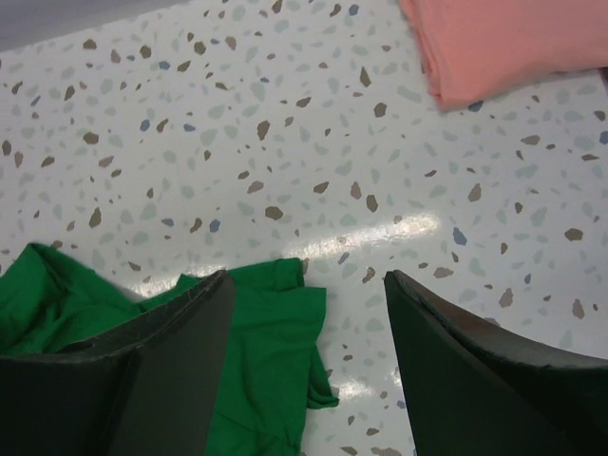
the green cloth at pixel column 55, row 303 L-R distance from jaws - 28.9 cm left.
